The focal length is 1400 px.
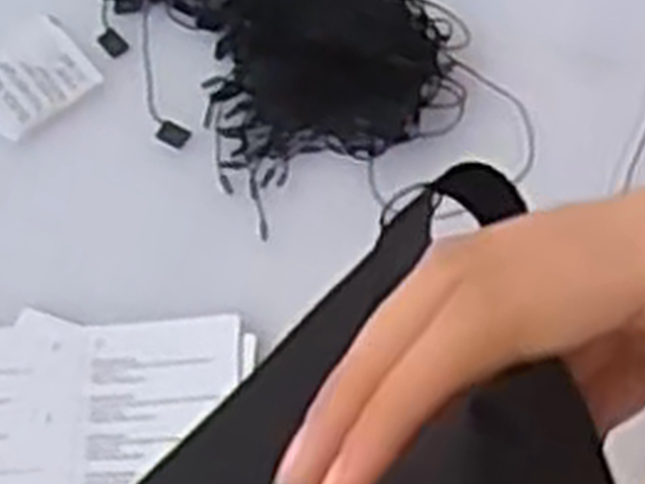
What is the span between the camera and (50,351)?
43.2 cm

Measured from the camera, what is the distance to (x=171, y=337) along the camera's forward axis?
1.406 ft

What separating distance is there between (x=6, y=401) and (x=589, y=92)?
20.9cm

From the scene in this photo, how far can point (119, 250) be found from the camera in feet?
1.470

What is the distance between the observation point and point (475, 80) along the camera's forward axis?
453 millimetres

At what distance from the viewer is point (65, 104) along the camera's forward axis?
471 millimetres

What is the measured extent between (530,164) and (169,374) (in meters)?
0.131

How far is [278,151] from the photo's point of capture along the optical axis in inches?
17.90

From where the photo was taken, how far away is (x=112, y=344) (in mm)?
430

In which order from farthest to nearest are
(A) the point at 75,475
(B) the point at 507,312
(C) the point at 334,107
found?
(C) the point at 334,107 → (A) the point at 75,475 → (B) the point at 507,312

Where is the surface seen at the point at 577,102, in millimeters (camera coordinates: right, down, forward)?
(83, -46, 454)

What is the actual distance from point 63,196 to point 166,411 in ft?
0.279

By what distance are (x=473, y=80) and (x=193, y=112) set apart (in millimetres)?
93

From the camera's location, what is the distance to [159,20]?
483 mm

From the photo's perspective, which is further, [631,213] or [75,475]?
[75,475]

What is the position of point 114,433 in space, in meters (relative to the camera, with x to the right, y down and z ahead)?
(-0.061, 0.056, 0.417)

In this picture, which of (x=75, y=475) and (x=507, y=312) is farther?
(x=75, y=475)

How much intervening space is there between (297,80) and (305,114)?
12 mm

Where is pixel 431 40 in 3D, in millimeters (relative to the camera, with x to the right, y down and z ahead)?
(35, -66, 453)

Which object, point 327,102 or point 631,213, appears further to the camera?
point 327,102

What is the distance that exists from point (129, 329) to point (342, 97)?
101 mm

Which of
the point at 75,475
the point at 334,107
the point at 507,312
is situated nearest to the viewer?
the point at 507,312

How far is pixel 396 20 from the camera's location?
1.494 ft
